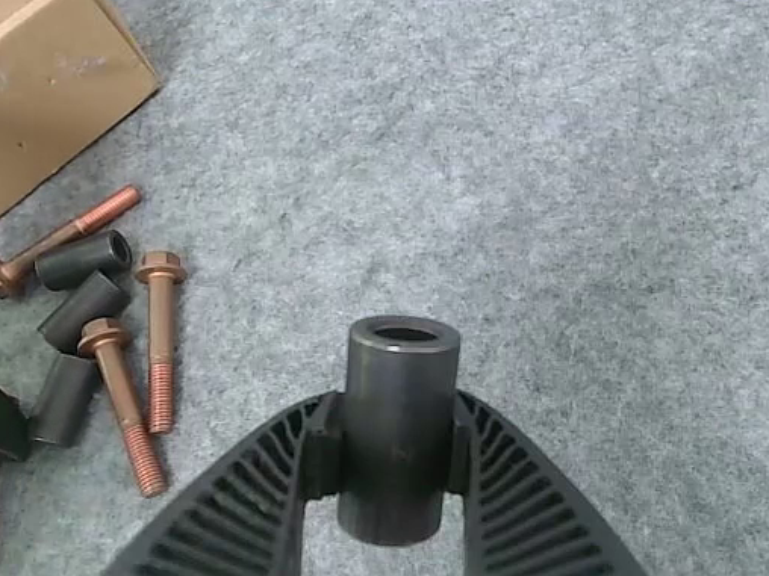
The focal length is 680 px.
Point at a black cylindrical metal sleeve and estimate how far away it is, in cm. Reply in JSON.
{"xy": [401, 359], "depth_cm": 11.4}
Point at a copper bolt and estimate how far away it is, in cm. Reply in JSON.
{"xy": [106, 336], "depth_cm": 27.2}
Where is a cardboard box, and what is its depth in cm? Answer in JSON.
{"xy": [43, 67], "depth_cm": 29.3}
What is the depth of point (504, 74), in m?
0.310
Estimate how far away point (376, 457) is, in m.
0.118
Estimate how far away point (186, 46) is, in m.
0.354
